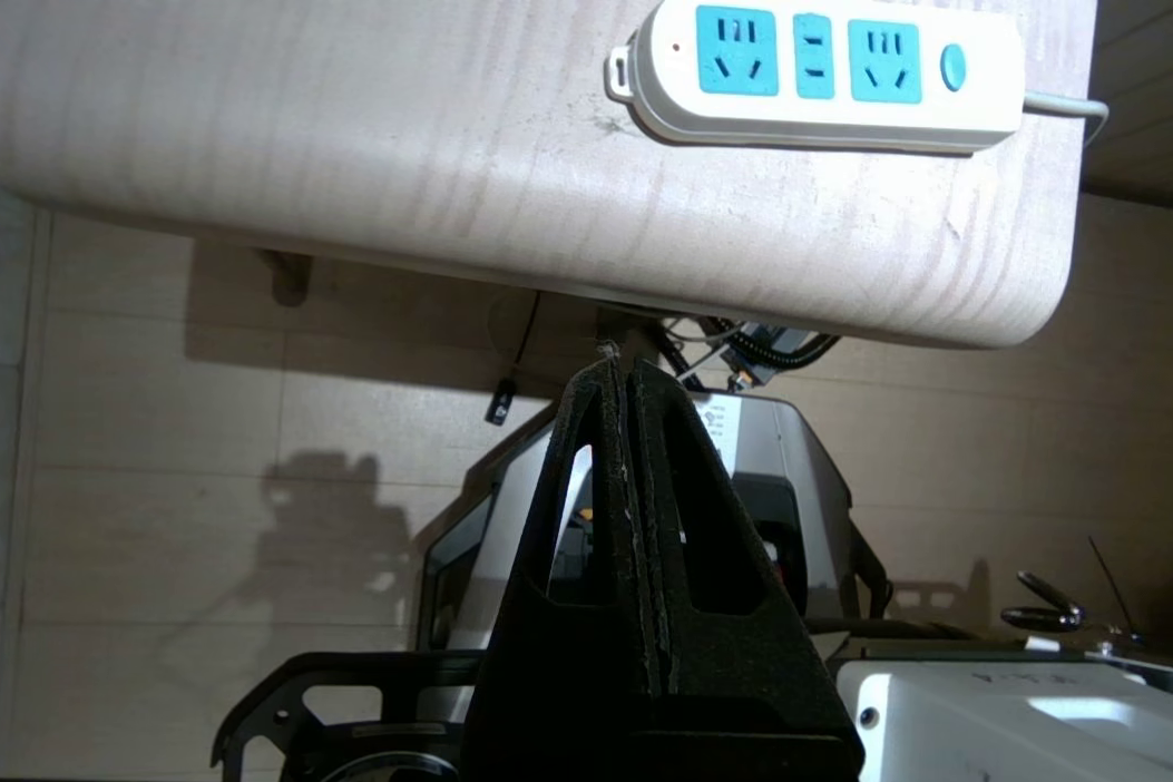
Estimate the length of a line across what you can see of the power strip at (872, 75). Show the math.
True size ≈ 18.0 cm
Edges: (606, 65), (1023, 81)
Size in the image = √((1023 - 606)² + (81 - 65)²) = 417 px
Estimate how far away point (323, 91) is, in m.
0.28
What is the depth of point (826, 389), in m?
1.22
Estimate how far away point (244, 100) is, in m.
0.27
